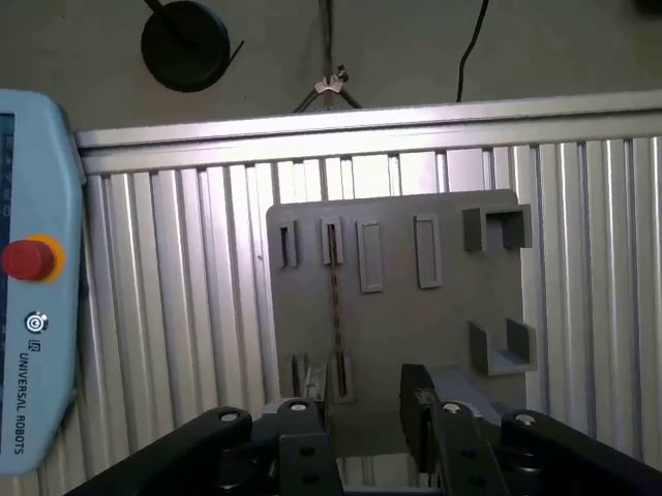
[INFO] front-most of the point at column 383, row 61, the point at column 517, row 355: the point at column 517, row 355
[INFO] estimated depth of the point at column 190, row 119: 111.5 cm
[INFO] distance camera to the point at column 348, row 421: 34.1 cm
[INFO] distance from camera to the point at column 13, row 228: 30.2 cm
